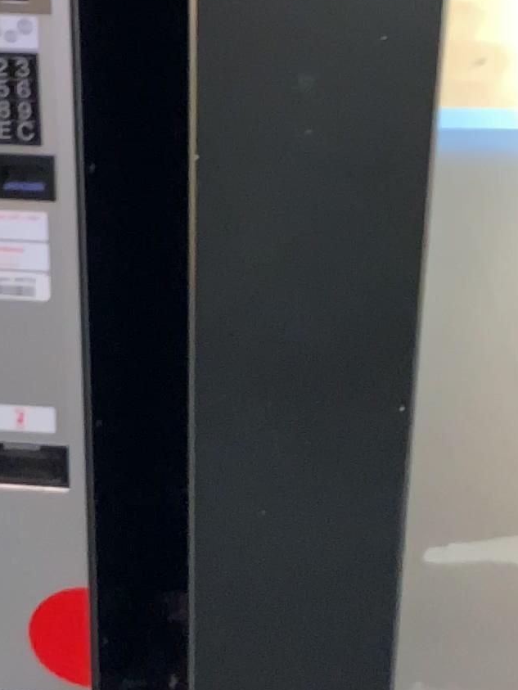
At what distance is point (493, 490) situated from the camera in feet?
9.21

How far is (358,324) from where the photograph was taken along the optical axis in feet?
4.62

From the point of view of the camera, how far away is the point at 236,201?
1.34 metres

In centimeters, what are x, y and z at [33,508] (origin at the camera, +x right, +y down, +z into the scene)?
(-32, 23, 185)

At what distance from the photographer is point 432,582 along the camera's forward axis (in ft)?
8.27

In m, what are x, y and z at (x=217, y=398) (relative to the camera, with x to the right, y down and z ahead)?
(-0.05, 0.06, 1.44)

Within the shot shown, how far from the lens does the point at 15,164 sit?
1.61m

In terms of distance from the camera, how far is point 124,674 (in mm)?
2189

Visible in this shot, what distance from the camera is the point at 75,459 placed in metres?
1.87

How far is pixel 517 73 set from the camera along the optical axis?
4854 millimetres

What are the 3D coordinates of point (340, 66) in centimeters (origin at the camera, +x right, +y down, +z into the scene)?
(8, -27, 127)

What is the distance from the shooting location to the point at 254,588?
1565 millimetres
